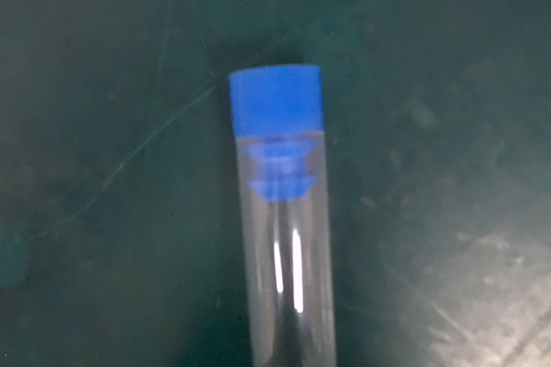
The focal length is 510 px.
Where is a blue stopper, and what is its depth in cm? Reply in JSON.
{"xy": [274, 92], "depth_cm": 8.3}
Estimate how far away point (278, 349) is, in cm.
8.9
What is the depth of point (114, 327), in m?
0.098
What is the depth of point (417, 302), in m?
0.092
